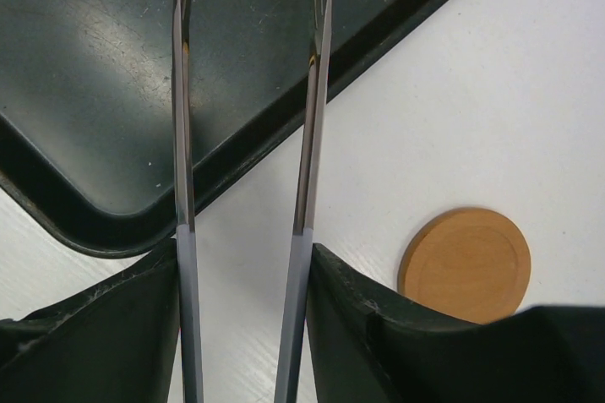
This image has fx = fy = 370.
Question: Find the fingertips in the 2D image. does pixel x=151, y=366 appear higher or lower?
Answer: Lower

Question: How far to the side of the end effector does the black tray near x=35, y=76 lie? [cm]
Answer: 10.0 cm left

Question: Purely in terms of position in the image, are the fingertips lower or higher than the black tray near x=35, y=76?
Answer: Lower

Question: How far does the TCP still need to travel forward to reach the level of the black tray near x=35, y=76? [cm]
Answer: About 7.4 cm

